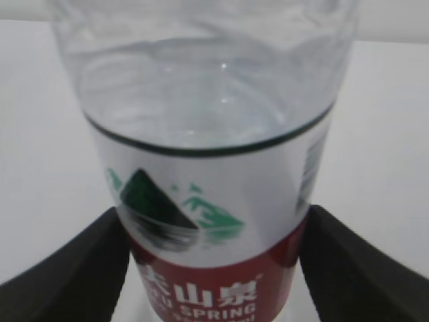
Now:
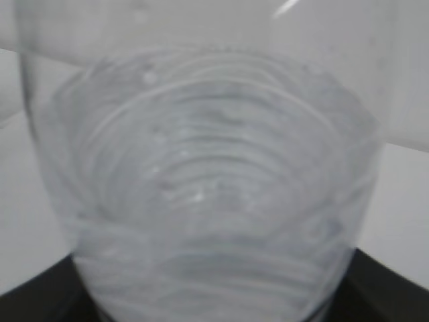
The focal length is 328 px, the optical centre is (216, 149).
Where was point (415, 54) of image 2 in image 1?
out of view
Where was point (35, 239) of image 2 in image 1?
out of view
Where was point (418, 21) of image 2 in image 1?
out of view
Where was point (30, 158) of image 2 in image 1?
out of view
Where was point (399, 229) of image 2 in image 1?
[354, 92]
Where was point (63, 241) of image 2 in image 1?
[17, 147]
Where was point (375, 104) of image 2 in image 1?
out of view
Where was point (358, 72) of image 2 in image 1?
out of view
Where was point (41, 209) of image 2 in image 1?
out of view
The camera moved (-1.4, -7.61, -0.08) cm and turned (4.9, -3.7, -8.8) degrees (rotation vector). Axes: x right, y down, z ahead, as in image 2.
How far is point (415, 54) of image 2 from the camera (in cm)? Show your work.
Match in image 1: out of view, so can't triangulate
Depth by eye ~ 35.5 cm
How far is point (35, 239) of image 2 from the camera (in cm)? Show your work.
Match in image 1: out of view, so can't triangulate
Depth by eye ~ 26.9 cm
